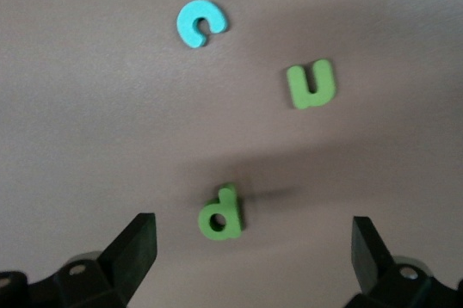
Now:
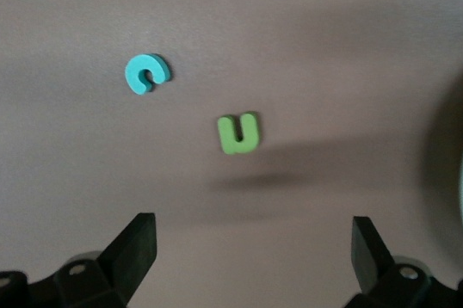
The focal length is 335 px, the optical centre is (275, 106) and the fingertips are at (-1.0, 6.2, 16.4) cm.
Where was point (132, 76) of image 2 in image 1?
[185, 25]
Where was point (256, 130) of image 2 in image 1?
[332, 79]
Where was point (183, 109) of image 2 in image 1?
[245, 62]
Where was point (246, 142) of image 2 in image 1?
[320, 93]
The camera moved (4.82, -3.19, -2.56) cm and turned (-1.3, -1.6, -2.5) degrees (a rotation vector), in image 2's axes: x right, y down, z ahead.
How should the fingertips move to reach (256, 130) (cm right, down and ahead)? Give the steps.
Match in image 1: (332, 79)
Lens distortion: small
Without the rotation = (332, 79) rotated by (1.3, 1.6, 2.5) degrees = (343, 74)
Parallax in x = 343 - 256 = 87 px
Pixels from centre = 343 - 275 = 68 px
Depth = (focal length · move right - pixels from centre · move ahead) / parallax = (335 · 4.82 - 68 · (-2.56)) / 87 = (1614.7 - (-174.08)) / 87 = 1788.78 / 87 = 20.6 cm
Right of the camera = (x - centre x) · depth / focal length = (256 - 275) · 20.6 / 335 = -1.2 cm
Down from the camera = (y - centre y) · depth / focal length = (130 - 106) · 20.6 / 335 = 1.5 cm
From the fingertips = (right, down, depth) - fingertips = (-1.2, 1.5, 20.6) - (-1.0, 6.2, 16.4) = (-0.2, -4.7, 4.2) cm
Between the fingers? no
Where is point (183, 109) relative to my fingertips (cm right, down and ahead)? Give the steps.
Match in image 1: (245, 62)
Lens distortion: small
Without the rotation = (245, 62) rotated by (1.3, 1.6, 2.5) degrees = (256, 53)
Parallax in x = 256 - 183 = 73 px
Pixels from centre = 256 - 275 = -19 px
Depth = (focal length · move right - pixels from centre · move ahead) / parallax = (335 · 4.82 - (-19) · (-2.56)) / 73 = (1614.7 - 48.64) / 73 = 1566.06 / 73 = 21.5 cm
Right of the camera = (x - centre x) · depth / focal length = (183 - 275) · 21.5 / 335 = -5.9 cm
Down from the camera = (y - centre y) · depth / focal length = (109 - 106) · 21.5 / 335 = 0.2 cm
From the fingertips = (right, down, depth) - fingertips = (-5.9, 0.2, 21.5) - (-1.0, 6.2, 16.4) = (-4.9, -6.0, 5.1) cm
Between the fingers? no
